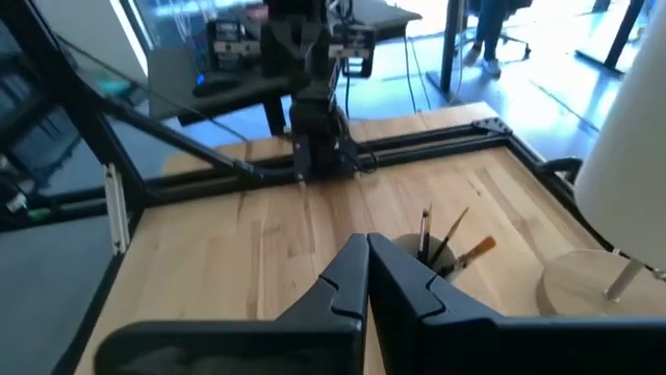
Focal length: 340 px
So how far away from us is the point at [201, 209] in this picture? Around 62.9 centimeters
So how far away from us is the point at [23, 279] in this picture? Around 145.7 centimeters
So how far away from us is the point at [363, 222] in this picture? Around 56.3 centimeters
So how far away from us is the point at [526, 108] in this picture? Around 241.6 centimeters
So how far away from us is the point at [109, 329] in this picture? Around 45.7 centimeters
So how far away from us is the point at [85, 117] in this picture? Around 51.3 centimeters
